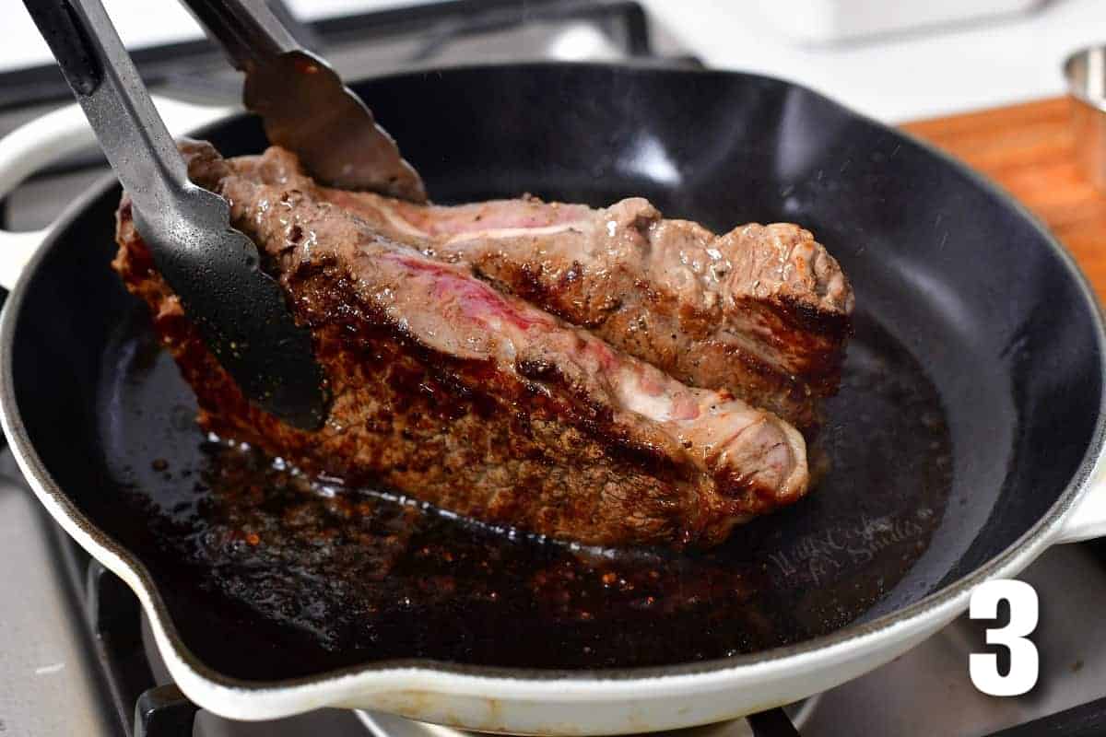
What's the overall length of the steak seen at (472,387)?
Approx. 185 mm.

